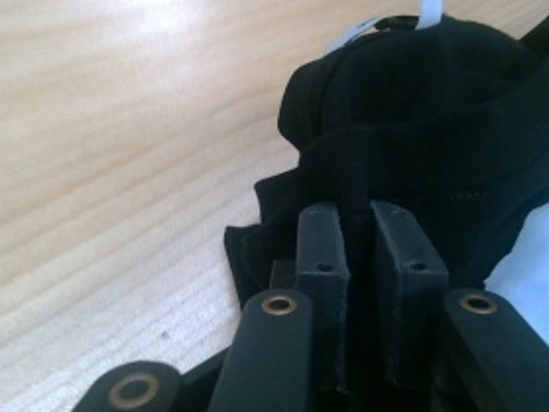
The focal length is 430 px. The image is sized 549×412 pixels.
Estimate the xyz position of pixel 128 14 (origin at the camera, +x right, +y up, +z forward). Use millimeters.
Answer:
(-72, 95, 220)

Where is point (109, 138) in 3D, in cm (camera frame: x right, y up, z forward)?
(-6.7, 2.7, 18.1)

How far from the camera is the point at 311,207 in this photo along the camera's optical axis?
104 mm

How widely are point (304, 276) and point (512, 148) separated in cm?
7.8

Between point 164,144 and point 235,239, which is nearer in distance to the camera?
point 235,239

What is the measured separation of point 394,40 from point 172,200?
0.333 feet

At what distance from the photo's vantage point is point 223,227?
0.169 meters

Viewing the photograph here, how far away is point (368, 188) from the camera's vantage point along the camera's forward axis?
10.5cm

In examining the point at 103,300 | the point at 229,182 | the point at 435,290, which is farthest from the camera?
the point at 229,182

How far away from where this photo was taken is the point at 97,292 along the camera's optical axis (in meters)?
0.150

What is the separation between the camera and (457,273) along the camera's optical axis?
0.110m

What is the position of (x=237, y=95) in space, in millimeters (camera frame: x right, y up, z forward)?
(-17, 52, 205)

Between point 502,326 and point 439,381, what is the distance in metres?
0.014

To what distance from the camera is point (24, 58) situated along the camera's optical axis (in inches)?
7.70

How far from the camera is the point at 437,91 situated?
119mm

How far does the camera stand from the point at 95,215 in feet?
0.537

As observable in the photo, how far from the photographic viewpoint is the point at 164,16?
224mm

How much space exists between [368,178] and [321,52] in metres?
0.147

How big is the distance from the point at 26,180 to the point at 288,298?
0.447 ft

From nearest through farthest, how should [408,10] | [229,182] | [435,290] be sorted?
[435,290], [229,182], [408,10]

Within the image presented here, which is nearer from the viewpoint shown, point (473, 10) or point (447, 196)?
point (447, 196)

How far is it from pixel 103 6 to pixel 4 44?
49mm
